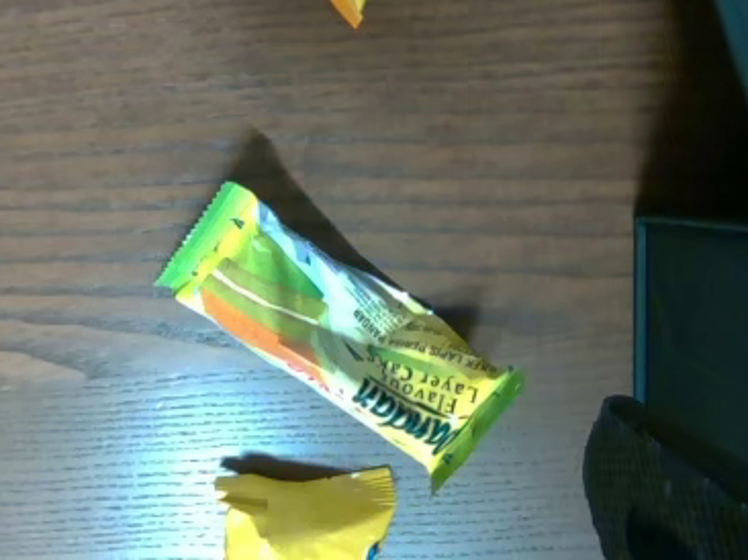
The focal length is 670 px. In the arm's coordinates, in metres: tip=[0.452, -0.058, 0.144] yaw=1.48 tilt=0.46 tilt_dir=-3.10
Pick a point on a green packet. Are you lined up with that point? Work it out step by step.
Green packet: pixel (338, 328)
Where the gripper would land: (297, 294)
Offset right in the image ~ 0.014 m
Offset up in the image ~ -0.012 m
Image right, in the arm's axes = (cos(yaw), sin(yaw)) = (cos(1.48), sin(1.48)) = (0.091, 0.996)
Image up, in the arm's axes = (-sin(yaw), cos(yaw)) = (-0.996, 0.091)
Move = offset right * image right + offset up * image up = 0.014 * (0.091, 0.996) + (-0.012) * (-0.996, 0.091) = (0.013, 0.013) m
Target = tip + move = (0.452, -0.058) + (0.013, 0.013) = (0.465, -0.045) m
Length of the move = sqrt(0.013**2 + 0.013**2) = 0.018 m
Lined up (within 0.02 m)? 0.018 < 0.02, so yes
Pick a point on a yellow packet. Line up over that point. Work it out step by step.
Yellow packet: pixel (297, 520)
Where the gripper would land: (297, 294)
Offset right in the image ~ 0.001 m
Offset up in the image ~ -0.079 m
Image right, in the arm's axes = (cos(yaw), sin(yaw)) = (cos(1.48), sin(1.48)) = (0.091, 0.996)
Image up, in the arm's axes = (-sin(yaw), cos(yaw)) = (-0.996, 0.091)
Move = offset right * image right + offset up * image up = 0.001 * (0.091, 0.996) + (-0.079) * (-0.996, 0.091) = (0.079, -0.006) m
Target = tip + move = (0.452, -0.058) + (0.079, -0.006) = (0.531, -0.064) m
Length of the move = sqrt(0.079**2 + (-0.006)**2) = 0.079 m
Already lined up (within 0.02 m)? 0.079 >= 0.02, so no
